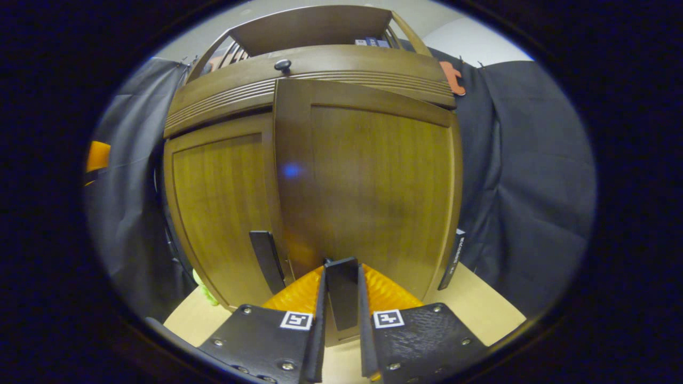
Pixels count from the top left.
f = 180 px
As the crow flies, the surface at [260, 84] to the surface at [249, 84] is 2.0 cm.
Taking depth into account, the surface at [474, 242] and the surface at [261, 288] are 108.8 cm apart.
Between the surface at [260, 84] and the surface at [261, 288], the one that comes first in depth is the surface at [260, 84].
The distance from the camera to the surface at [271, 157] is 20.6 cm.
